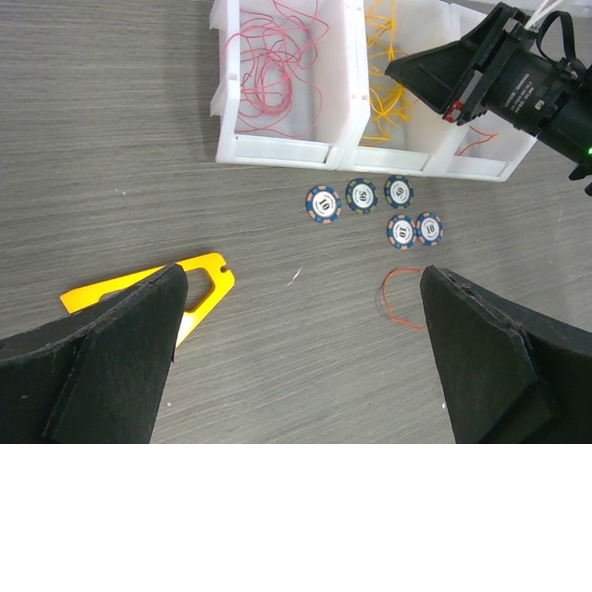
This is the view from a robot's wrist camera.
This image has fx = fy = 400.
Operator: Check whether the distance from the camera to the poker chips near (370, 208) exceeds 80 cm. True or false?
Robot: False
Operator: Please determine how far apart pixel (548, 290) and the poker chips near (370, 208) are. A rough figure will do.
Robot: 31 cm
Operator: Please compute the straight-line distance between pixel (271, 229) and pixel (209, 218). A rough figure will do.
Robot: 6 cm
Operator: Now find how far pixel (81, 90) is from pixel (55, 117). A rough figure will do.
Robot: 3 cm
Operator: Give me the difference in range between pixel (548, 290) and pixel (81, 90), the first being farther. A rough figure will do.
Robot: 19 cm
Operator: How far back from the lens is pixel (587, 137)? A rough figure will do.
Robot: 31 cm
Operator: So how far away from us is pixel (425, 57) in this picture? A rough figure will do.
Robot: 37 cm
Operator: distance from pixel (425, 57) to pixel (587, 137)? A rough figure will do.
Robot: 15 cm
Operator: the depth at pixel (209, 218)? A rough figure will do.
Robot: 38 cm
